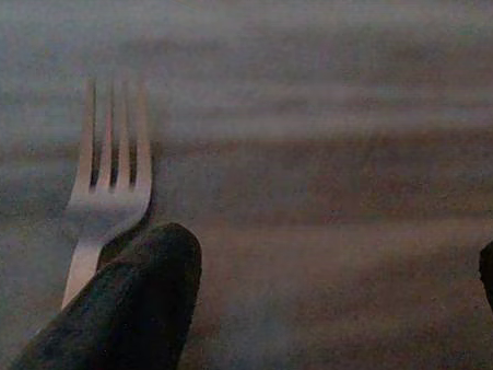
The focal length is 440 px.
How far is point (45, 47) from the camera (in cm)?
16.9
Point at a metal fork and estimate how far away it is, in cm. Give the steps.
Pixel: (112, 205)
Opposite edges: (72, 190), (147, 203)
Size in pixels = sqrt((147 - 72)^2 + (203 - 190)^2) = 76 px
Physical size ≈ 2.3 cm
Distance = focal length * physical size / size in pixels = 440 * 2.3 / 76 = 13.3 cm
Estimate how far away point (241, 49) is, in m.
0.18
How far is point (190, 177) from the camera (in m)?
0.14
